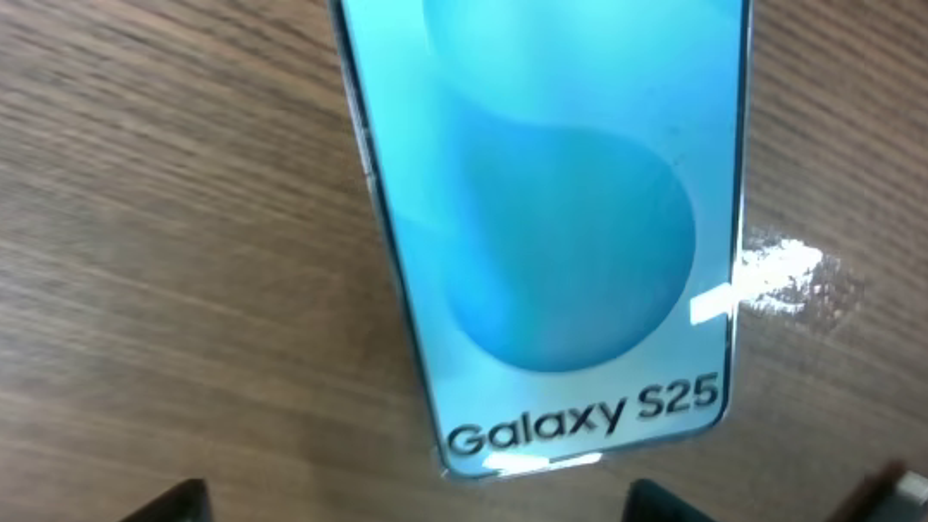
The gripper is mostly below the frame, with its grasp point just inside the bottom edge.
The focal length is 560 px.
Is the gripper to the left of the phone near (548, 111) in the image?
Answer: Yes
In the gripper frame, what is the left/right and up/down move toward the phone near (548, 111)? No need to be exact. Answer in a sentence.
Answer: The in-plane displacement from the gripper axis to the phone near (548, 111) amounts to 0.02 m right and 0.06 m up.
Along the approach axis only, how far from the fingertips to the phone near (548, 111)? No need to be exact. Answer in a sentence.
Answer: The axial distance from the jaws to the phone near (548, 111) is 0.03 m.
